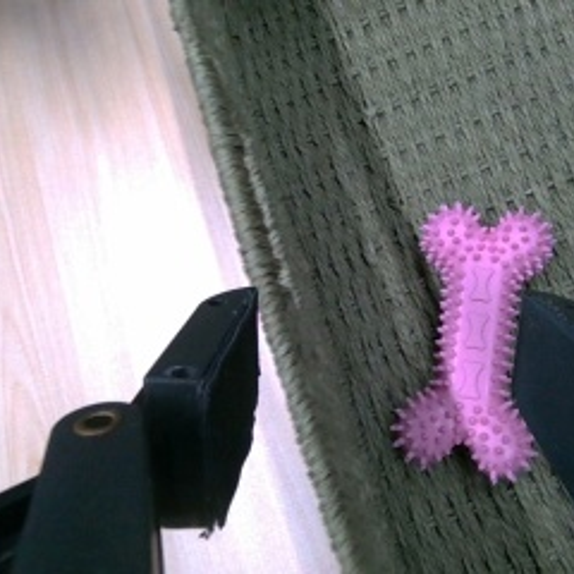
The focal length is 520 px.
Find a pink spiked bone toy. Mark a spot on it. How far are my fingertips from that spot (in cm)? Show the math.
Where the fingertips would meet: at (377, 317), depth ~ 11.2 cm
Pink spiked bone toy: at (477, 343), depth ~ 21.5 cm
Forward = object depth - fingertip depth = 21.5 - 11.2 = 10.3 cm
Right of the fingertips ~ 4.9 cm
Down from the fingertips ~ 1.7 cm
Distance = sqrt(forward**2 + right**2 + down**2) = sqrt(10.3**2 + 4.9**2 + 1.7**2) = 11.5 cm
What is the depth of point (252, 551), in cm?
24.4
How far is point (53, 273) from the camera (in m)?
0.297
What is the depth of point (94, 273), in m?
0.293
